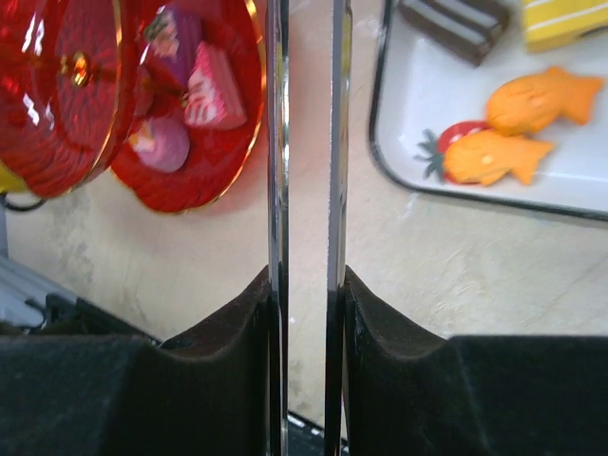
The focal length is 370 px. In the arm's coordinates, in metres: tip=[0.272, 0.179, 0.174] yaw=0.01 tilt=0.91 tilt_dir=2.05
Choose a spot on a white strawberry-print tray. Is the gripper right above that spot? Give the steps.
White strawberry-print tray: pixel (427, 90)
Spot straight below the gripper: (415, 232)
Offset right in the picture: about 0.008 m
Offset up in the picture: about 0.103 m
Picture right, in the arm's axes = (cos(yaw), sin(yaw)) = (cos(0.01), sin(0.01)) = (1.000, 0.010)
Picture up, in the arm's axes = (-sin(yaw), cos(yaw)) = (-0.010, 1.000)
Move = offset right * picture right + offset up * picture up = 0.008 * (1.000, 0.010) + 0.103 * (-0.010, 1.000) = (0.007, 0.103) m
New position = tip + move = (0.272, 0.179) + (0.007, 0.103) = (0.279, 0.282) m
Length of the move = sqrt(0.007^2 + 0.103^2) = 0.103 m
Lined up (within 0.02 m)? 0.103 >= 0.02, so no
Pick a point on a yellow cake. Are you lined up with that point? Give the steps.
Yellow cake: pixel (554, 23)
Spot straight below the gripper: (415, 232)
Offset right in the picture: about 0.082 m
Offset up in the picture: about 0.124 m
Picture right, in the arm's axes = (cos(yaw), sin(yaw)) = (cos(0.01), sin(0.01)) = (1.000, 0.010)
Picture up, in the arm's axes = (-sin(yaw), cos(yaw)) = (-0.010, 1.000)
Move = offset right * picture right + offset up * picture up = 0.082 * (1.000, 0.010) + 0.124 * (-0.010, 1.000) = (0.081, 0.125) m
New position = tip + move = (0.272, 0.179) + (0.081, 0.125) = (0.353, 0.304) m
Length of the move = sqrt(0.081^2 + 0.125^2) = 0.149 m
Lined up (within 0.02 m)? 0.149 >= 0.02, so no
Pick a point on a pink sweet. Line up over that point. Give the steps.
Pink sweet: pixel (214, 106)
Spot straight below the gripper: (415, 232)
Offset right in the picture: about -0.162 m
Offset up in the picture: about 0.105 m
Picture right, in the arm's axes = (cos(yaw), sin(yaw)) = (cos(0.01), sin(0.01)) = (1.000, 0.010)
Picture up, in the arm's axes = (-sin(yaw), cos(yaw)) = (-0.010, 1.000)
Move = offset right * picture right + offset up * picture up = -0.162 * (1.000, 0.010) + 0.105 * (-0.010, 1.000) = (-0.163, 0.103) m
New position = tip + move = (0.272, 0.179) + (-0.163, 0.103) = (0.109, 0.282) m
Length of the move = sqrt((-0.163)^2 + 0.103^2) = 0.193 m
Lined up before moving (within 0.02 m)? 0.193 >= 0.02, so no
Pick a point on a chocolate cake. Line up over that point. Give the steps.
Chocolate cake: pixel (467, 28)
Spot straight below the gripper: (415, 232)
Offset right in the picture: about 0.038 m
Offset up in the picture: about 0.131 m
Picture right, in the arm's axes = (cos(yaw), sin(yaw)) = (cos(0.01), sin(0.01)) = (1.000, 0.010)
Picture up, in the arm's axes = (-sin(yaw), cos(yaw)) = (-0.010, 1.000)
Move = offset right * picture right + offset up * picture up = 0.038 * (1.000, 0.010) + 0.131 * (-0.010, 1.000) = (0.037, 0.131) m
New position = tip + move = (0.272, 0.179) + (0.037, 0.131) = (0.309, 0.310) m
Length of the move = sqrt(0.037^2 + 0.131^2) = 0.136 m
Lined up before moving (within 0.02 m)? 0.136 >= 0.02, so no
